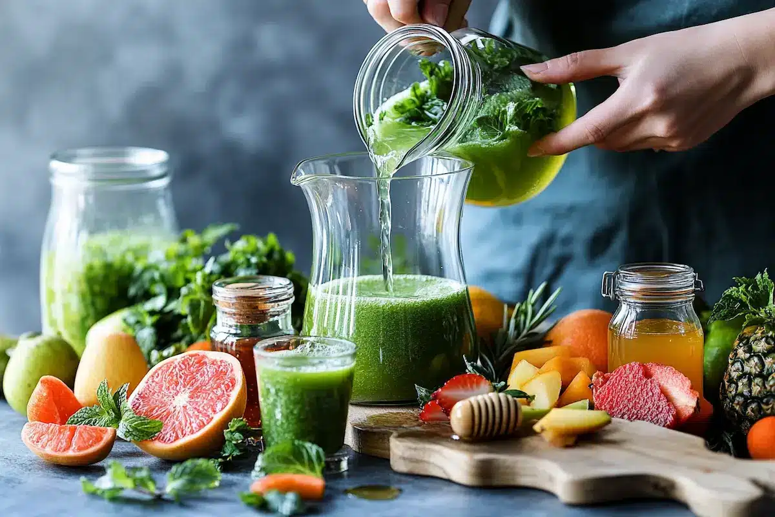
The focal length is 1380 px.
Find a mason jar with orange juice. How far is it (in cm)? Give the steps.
Position in the image: (655, 318)
Edges: (631, 264), (701, 395)
Span in the image = √((701 − 631)² + (395 − 264)²) = 149 px
True span ≈ 12.7 cm
Depth = focal length × true span ÷ span in the image = 1380 × 12.7 ÷ 149 = 117.6 cm
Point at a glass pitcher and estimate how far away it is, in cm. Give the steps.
Position in the image: (419, 271)
Edges: (368, 155), (412, 401)
Span in the image = √((412 − 368)² + (401 − 155)²) = 250 px
True span ≈ 21.9 cm
Depth = focal length × true span ÷ span in the image = 1380 × 21.9 ÷ 250 = 120.9 cm
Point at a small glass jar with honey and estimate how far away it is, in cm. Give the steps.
Position in the image: (250, 323)
Edges: (245, 419), (253, 276)
Span in the image = √((253 − 245)² + (419 − 276)²) = 143 px
True span ≈ 12.7 cm
Depth = focal length × true span ÷ span in the image = 1380 × 12.7 ÷ 143 = 122.6 cm
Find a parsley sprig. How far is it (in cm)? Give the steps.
Position in the image: (146, 481)
Edges: (81, 485), (220, 475)
Span in the image = √((220 − 81)² + (485 − 475)²) = 139 px
True span ≈ 10.8 cm
Depth = focal length × true span ÷ span in the image = 1380 × 10.8 ÷ 139 = 107.2 cm
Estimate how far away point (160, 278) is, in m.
1.482
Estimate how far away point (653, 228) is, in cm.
151.8
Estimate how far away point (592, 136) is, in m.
1.223
